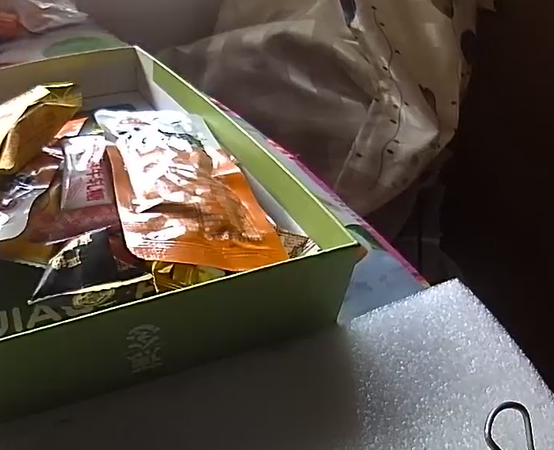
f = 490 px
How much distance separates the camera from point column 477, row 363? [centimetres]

15.8 centimetres

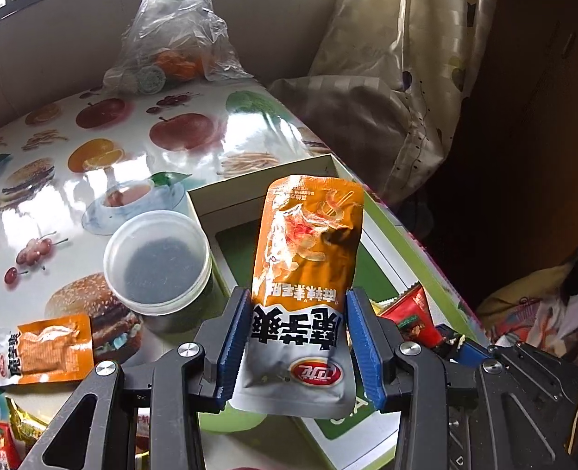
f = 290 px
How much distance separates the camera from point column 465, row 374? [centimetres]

6.6 centimetres

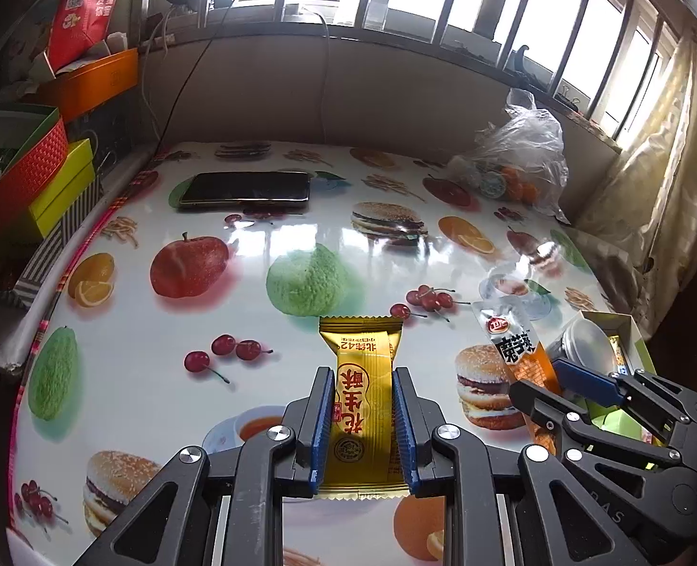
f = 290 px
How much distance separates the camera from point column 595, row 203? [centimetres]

54.8 centimetres

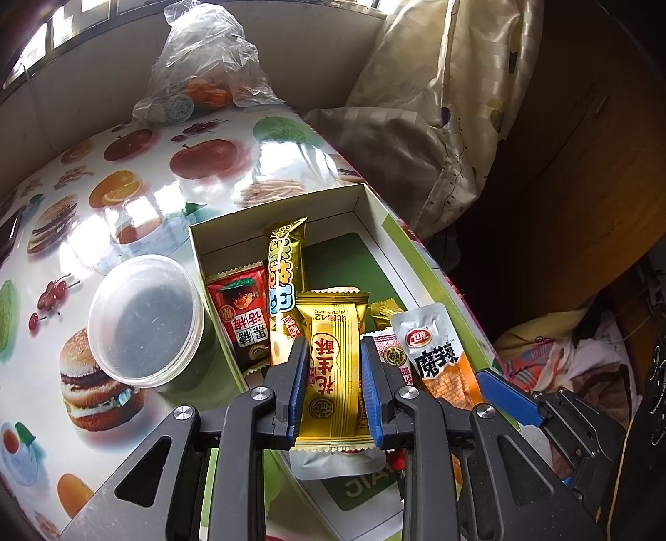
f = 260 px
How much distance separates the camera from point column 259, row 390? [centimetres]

8.0 centimetres

